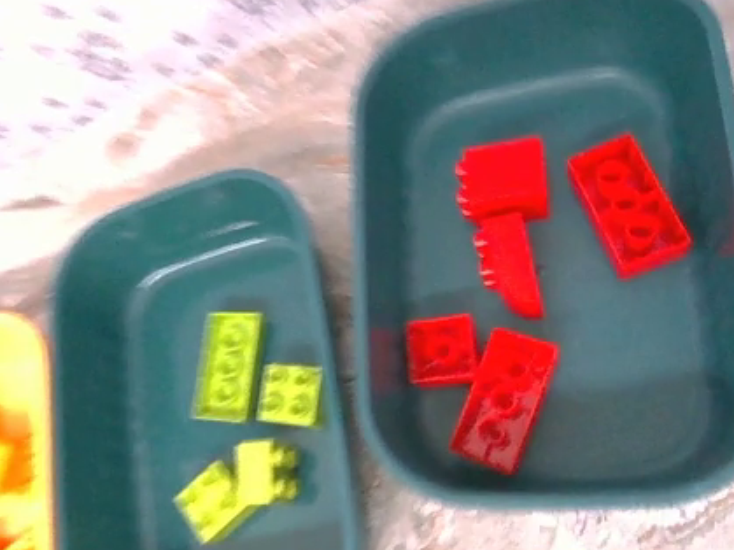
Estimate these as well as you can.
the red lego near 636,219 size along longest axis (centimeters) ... 6.6
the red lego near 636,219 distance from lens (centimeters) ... 32.2
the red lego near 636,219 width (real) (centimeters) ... 3.5
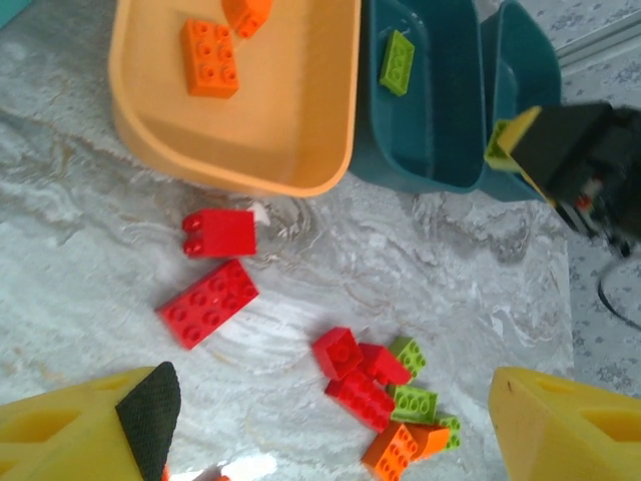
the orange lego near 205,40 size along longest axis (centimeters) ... 5.1
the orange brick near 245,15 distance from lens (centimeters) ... 29.8
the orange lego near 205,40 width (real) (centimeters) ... 3.5
